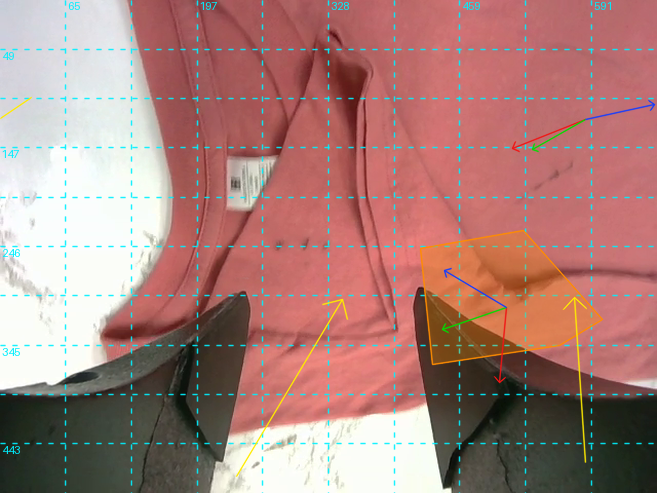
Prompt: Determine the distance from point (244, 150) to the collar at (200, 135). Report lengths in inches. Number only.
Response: 0.9

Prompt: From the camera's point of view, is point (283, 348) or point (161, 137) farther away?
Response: point (283, 348)

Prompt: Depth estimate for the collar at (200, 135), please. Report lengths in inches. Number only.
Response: 7.4

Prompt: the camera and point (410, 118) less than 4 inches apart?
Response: no

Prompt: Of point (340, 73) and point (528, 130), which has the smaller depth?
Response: point (340, 73)

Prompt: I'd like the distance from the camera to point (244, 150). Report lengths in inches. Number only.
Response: 7.8

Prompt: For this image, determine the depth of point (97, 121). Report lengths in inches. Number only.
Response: 6.8

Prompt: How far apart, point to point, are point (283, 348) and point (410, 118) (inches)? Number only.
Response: 6.1

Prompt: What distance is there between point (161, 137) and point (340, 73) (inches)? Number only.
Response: 3.6

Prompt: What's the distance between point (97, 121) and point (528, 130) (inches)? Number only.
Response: 9.7

